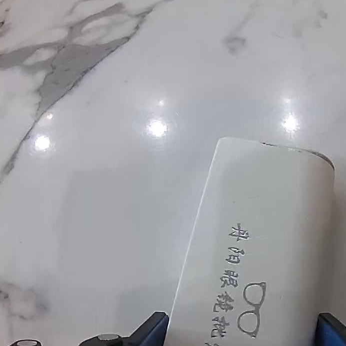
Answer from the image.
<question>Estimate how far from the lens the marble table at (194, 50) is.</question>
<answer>25.1 cm</answer>
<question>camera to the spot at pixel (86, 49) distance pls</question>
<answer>27.3 cm</answer>
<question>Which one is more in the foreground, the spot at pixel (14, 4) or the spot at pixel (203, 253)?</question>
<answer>The spot at pixel (203, 253)</answer>
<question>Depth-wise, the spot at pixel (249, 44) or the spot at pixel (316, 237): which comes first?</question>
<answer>The spot at pixel (316, 237)</answer>
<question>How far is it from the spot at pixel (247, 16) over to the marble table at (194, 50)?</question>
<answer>5.5 cm</answer>
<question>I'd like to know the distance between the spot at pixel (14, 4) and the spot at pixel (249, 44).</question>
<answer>26.4 cm</answer>
